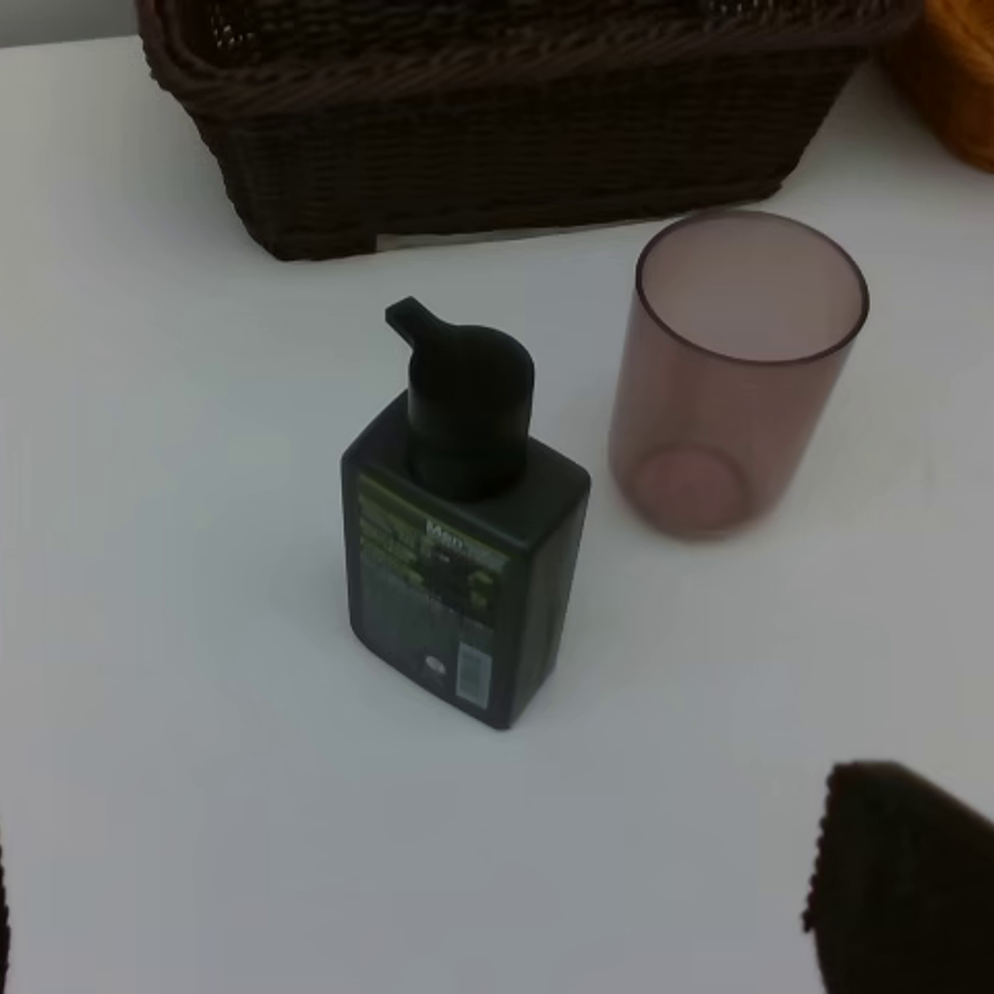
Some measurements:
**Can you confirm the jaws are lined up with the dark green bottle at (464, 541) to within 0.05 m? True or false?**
false

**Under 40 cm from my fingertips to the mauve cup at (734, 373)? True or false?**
true

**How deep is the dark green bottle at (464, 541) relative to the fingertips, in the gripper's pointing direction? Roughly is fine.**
8 in or so.

